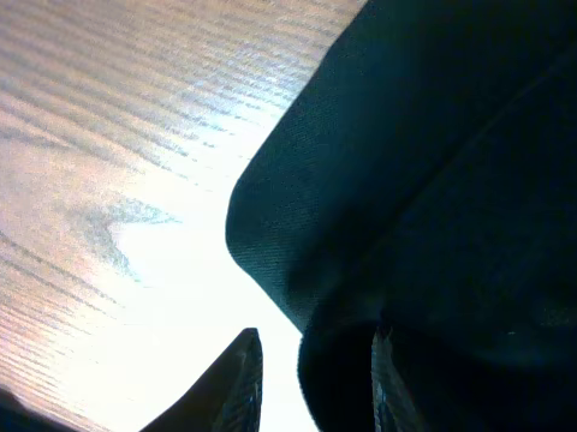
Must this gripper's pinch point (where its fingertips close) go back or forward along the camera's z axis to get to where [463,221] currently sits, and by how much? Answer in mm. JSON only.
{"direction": "forward", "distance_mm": 52}

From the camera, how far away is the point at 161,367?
9.20 inches

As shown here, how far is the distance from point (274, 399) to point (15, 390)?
18.7cm

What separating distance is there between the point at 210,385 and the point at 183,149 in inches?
5.19

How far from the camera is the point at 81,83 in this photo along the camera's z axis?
0.183m

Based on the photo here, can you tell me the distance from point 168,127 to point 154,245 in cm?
6.2

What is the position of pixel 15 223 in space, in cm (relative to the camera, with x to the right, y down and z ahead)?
(-15.0, 0.4, 22.3)

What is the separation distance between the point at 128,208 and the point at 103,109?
0.048 m

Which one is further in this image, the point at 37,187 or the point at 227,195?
the point at 37,187

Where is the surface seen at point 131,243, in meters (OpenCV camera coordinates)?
(-0.080, 0.014, 0.207)

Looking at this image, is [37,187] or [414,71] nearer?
[414,71]

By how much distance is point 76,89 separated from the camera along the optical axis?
18.5cm

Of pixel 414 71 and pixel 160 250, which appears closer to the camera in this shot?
pixel 414 71

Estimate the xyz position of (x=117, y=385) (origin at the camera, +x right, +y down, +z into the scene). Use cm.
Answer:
(-10.6, 10.6, 24.9)

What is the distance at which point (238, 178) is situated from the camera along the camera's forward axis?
0.171 metres

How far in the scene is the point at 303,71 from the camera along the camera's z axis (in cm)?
15.6

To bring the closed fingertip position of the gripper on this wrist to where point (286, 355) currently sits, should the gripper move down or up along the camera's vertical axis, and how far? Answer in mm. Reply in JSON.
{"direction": "down", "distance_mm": 40}

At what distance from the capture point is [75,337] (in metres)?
0.243

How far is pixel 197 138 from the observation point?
6.98 inches

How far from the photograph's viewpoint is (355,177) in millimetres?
153

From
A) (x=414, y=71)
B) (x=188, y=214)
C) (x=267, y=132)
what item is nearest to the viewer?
(x=414, y=71)

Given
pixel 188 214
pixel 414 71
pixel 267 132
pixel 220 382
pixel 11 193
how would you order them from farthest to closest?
pixel 11 193 > pixel 188 214 > pixel 267 132 > pixel 414 71 > pixel 220 382

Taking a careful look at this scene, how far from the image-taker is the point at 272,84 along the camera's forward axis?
0.526 ft

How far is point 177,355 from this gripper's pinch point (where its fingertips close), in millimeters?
156

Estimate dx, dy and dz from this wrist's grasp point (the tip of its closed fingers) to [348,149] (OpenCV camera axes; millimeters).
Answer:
(17, -61, 57)

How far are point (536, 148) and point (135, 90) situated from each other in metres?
0.167

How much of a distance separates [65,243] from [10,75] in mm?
86
